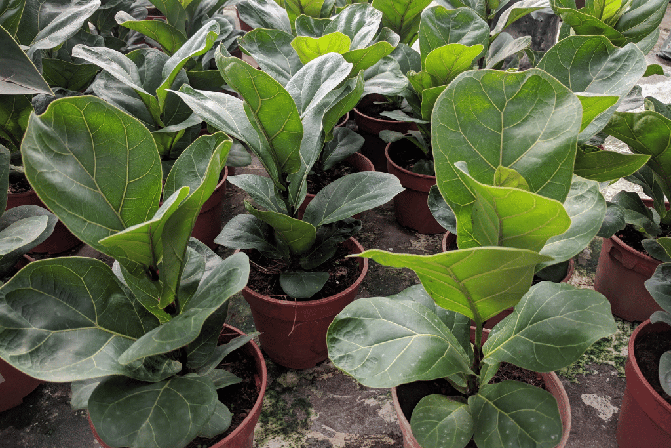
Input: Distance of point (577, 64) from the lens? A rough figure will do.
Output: around 68 cm
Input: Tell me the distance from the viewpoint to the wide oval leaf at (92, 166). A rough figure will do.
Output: around 56 cm
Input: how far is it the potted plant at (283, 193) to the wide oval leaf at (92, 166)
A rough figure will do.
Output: around 31 cm
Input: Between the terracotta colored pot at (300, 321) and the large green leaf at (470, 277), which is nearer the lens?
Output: the large green leaf
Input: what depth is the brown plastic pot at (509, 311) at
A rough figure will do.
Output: around 88 cm
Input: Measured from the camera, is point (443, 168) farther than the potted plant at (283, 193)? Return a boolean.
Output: false
